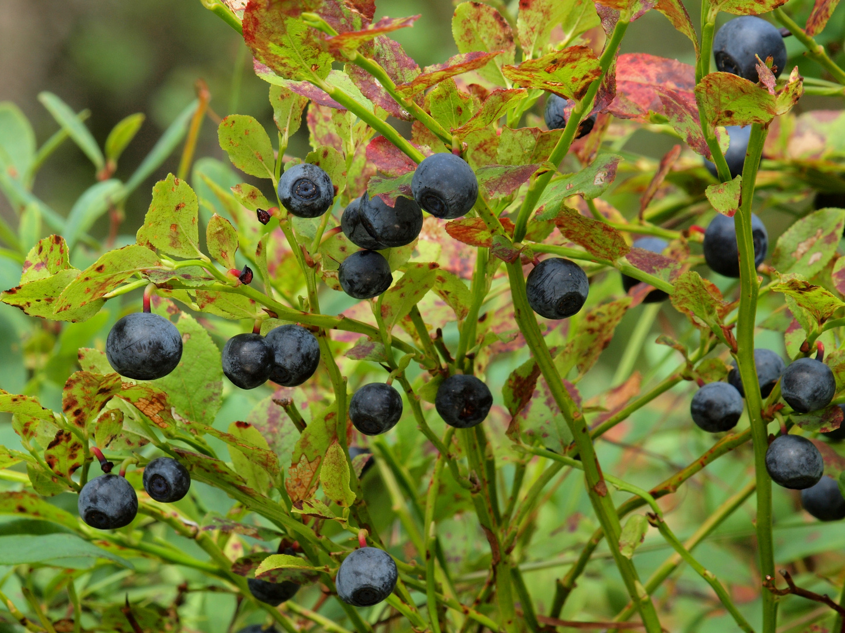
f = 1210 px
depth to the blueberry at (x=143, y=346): 5.0 in
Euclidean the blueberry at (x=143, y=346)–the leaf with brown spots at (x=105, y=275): 0.4 in
